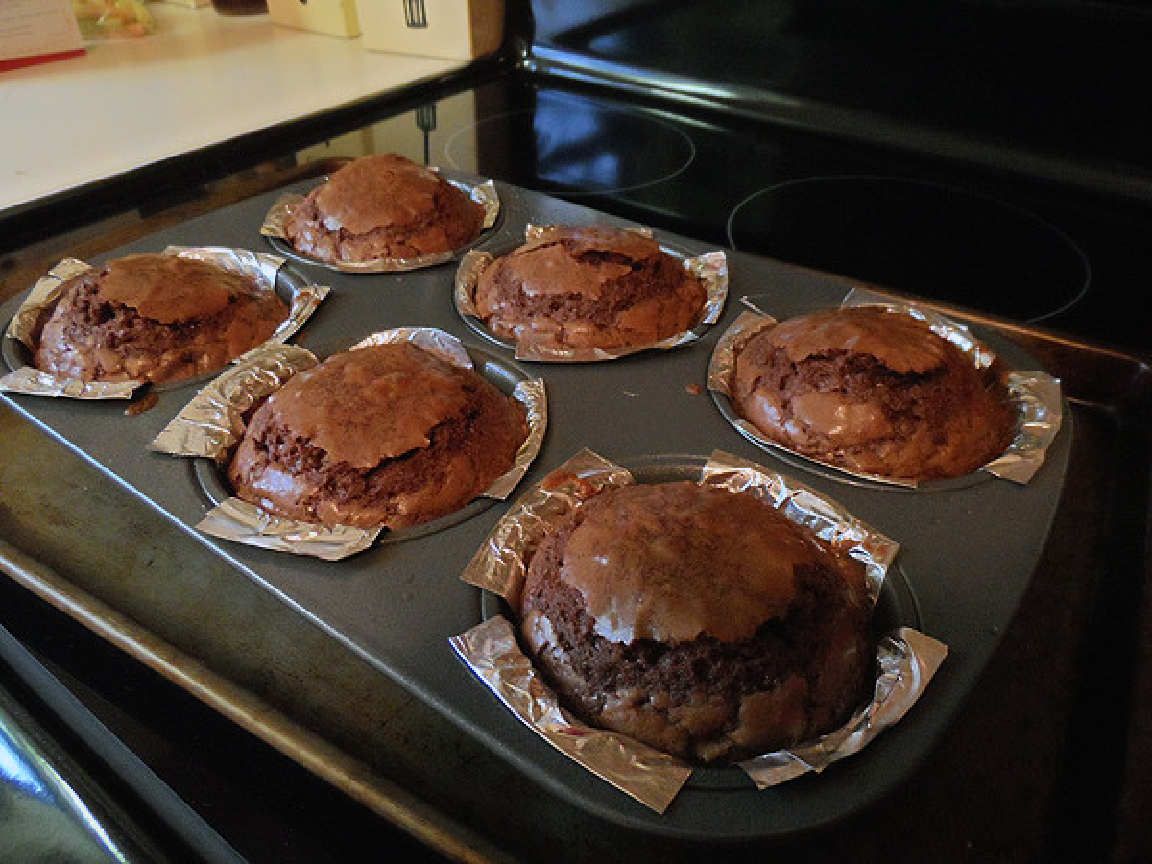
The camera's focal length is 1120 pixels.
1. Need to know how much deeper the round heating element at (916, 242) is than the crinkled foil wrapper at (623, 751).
That's about 20.0 cm.
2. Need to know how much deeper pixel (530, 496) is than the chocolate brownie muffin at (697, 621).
That's about 4.9 cm.
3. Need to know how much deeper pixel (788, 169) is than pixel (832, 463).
That's about 18.3 cm.
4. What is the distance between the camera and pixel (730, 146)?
Maybe 54.2 cm.
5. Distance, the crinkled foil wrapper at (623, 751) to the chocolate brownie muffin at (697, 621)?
approx 3.6 cm
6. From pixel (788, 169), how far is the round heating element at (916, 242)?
Approximately 8.7 cm.
